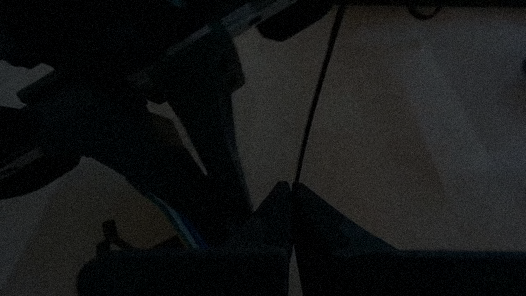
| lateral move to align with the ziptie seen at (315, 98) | Right by 3.1 centimeters. |
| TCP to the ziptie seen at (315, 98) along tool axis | 12.8 centimeters. |
